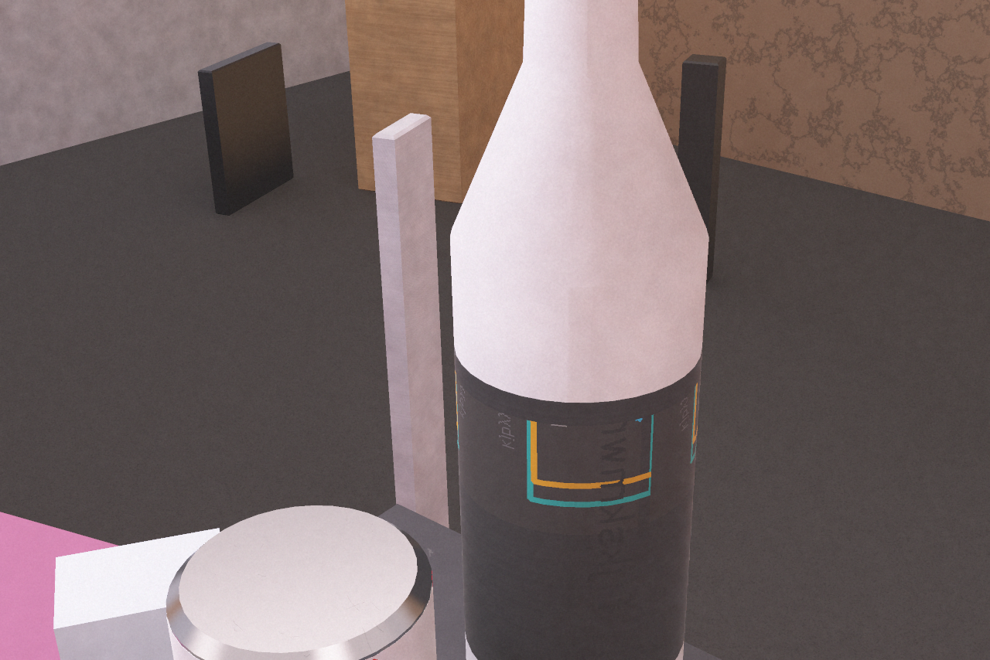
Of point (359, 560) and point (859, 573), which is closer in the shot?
point (359, 560)

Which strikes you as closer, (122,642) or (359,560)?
(359,560)

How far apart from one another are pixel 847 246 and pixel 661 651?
2.748m

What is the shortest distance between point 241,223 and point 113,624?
2.893 m

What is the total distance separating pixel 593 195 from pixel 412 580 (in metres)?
0.117

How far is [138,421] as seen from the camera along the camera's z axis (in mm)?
2337

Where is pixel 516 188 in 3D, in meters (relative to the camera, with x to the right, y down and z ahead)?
(0.006, -0.038, 0.340)

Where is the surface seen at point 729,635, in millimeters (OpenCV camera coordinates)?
(333, 434, 1769)

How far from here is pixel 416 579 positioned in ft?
1.134

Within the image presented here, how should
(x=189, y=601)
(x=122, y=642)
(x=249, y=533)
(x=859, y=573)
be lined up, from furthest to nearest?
(x=859, y=573), (x=122, y=642), (x=249, y=533), (x=189, y=601)

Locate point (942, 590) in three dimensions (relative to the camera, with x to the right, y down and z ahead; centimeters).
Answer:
(66.3, 38.7, 184.9)

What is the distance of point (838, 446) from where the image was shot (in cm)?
221.2

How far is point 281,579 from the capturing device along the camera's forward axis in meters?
0.346

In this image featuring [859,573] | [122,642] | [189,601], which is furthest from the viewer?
[859,573]

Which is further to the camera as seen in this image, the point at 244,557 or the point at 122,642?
the point at 122,642

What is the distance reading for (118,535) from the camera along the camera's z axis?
2.015 m

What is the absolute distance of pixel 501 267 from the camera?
34.2 centimetres

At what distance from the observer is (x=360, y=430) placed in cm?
229.1

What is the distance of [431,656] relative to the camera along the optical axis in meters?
0.352

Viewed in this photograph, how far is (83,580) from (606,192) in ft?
0.758

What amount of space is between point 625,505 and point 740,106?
3.303 metres

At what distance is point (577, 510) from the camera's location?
0.367m

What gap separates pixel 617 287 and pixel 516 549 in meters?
0.094
